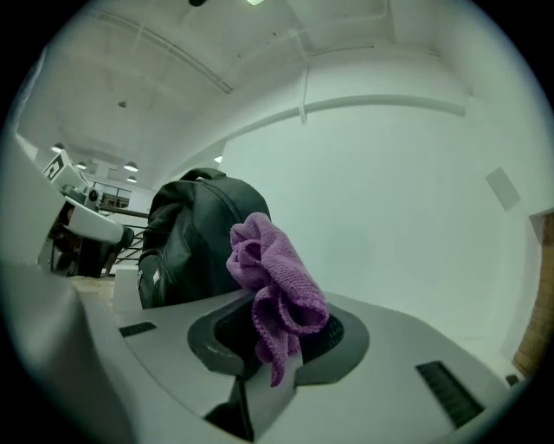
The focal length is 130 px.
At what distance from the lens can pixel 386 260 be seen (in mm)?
502

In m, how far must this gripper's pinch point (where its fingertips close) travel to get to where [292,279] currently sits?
0.047

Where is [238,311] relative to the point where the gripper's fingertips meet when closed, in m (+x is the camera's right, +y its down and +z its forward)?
(-0.019, 0.002, -0.036)

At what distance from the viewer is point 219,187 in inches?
6.98

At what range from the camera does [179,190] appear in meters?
0.185

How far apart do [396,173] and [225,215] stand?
2.617ft

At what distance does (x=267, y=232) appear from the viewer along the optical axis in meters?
0.093

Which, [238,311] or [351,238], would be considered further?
[351,238]

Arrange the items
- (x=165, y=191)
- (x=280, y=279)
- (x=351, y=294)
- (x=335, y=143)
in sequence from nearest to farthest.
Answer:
1. (x=280, y=279)
2. (x=165, y=191)
3. (x=351, y=294)
4. (x=335, y=143)

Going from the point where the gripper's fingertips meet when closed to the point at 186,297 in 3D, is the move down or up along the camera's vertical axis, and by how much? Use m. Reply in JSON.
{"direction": "down", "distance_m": 0.042}

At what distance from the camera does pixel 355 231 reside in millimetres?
602

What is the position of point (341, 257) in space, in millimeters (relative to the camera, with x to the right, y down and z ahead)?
(313, 174, 617)

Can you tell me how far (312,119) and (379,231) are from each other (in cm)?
90.2

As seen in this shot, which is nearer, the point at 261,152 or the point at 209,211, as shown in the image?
the point at 209,211

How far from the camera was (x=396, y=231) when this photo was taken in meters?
0.497

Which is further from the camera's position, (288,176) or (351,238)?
(288,176)

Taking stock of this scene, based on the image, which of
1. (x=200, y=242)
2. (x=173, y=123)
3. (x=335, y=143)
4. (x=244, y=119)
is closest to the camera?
(x=200, y=242)

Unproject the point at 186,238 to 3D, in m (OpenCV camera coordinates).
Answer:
(-0.123, 0.020, 0.150)

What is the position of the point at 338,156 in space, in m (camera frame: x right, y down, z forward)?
(0.347, -0.401, 0.693)

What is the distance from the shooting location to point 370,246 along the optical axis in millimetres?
555

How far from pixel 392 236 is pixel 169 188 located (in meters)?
0.818

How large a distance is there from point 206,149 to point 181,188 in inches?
80.11

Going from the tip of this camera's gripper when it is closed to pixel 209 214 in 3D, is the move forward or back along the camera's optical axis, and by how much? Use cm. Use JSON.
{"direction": "forward", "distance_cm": 4.4}

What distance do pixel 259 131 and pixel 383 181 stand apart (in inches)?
44.63

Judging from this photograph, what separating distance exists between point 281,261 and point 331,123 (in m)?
1.032

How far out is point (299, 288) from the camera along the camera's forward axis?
65 millimetres

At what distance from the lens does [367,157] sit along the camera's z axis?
1.977ft
